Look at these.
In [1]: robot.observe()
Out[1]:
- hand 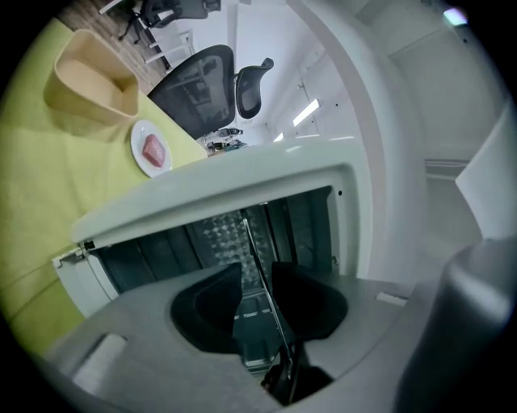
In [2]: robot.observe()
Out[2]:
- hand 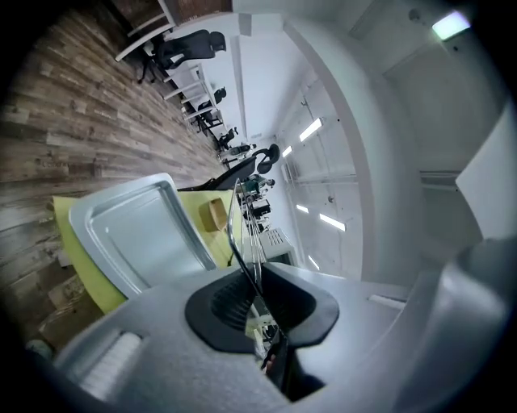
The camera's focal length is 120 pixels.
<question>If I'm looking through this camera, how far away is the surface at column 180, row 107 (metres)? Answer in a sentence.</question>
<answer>From the lens, the surface at column 180, row 107 is about 1.924 metres away.</answer>
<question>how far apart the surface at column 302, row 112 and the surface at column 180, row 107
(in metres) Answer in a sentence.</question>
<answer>The distance separating the surface at column 302, row 112 and the surface at column 180, row 107 is roughly 3.401 metres.</answer>
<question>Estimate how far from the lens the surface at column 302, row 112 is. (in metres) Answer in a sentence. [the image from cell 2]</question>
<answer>Seen from the camera, the surface at column 302, row 112 lies at a depth of 3.154 metres.</answer>
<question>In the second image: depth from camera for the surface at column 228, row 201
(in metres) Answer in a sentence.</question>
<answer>The distance from the camera to the surface at column 228, row 201 comes out to 0.866 metres.</answer>
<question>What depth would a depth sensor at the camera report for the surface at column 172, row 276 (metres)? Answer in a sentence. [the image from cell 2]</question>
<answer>Relative to the camera, the surface at column 172, row 276 sits at a depth of 0.193 metres.</answer>
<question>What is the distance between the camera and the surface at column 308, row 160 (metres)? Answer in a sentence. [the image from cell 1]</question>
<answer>Judging by eye, the surface at column 308, row 160 is 0.063 metres from the camera.</answer>
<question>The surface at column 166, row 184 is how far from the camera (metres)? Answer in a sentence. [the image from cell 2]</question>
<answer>Measured from the camera, the surface at column 166, row 184 is 0.231 metres away.</answer>
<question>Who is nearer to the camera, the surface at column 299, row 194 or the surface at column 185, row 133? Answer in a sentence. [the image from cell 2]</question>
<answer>Of the surface at column 299, row 194 and the surface at column 185, row 133, the lower depth value goes to the surface at column 185, row 133.</answer>
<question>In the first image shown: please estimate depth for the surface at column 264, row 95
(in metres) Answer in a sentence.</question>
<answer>The distance from the camera to the surface at column 264, row 95 comes out to 3.160 metres.</answer>
